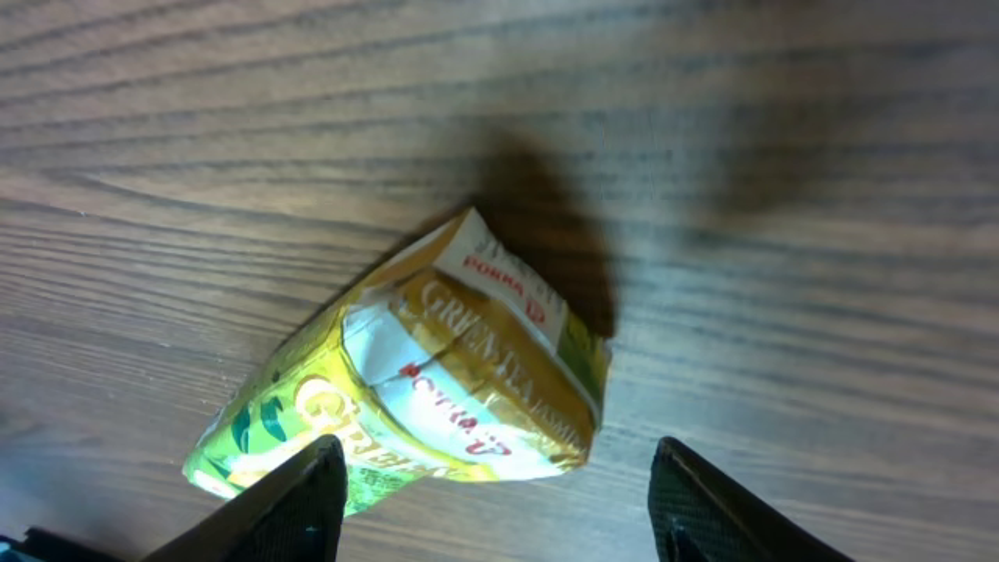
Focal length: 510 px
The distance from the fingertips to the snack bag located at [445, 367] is 21 mm.
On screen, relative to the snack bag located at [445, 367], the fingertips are lower.
